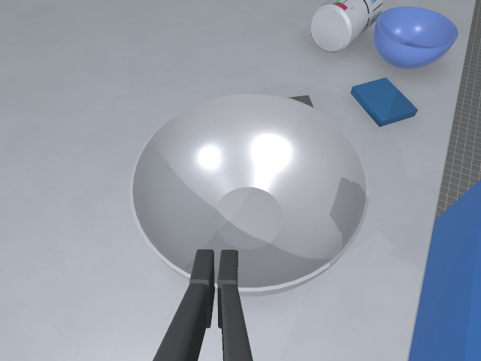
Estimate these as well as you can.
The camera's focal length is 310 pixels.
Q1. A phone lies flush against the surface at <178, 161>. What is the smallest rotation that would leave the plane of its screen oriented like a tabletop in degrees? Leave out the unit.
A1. 58

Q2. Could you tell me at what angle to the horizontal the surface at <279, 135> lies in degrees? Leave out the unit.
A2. 59

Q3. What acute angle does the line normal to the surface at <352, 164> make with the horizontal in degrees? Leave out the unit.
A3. 6

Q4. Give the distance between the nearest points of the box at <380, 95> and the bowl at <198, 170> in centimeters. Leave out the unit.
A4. 13.3

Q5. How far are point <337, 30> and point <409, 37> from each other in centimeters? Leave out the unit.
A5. 14.0

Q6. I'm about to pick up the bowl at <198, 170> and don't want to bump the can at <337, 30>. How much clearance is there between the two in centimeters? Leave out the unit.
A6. 22.4

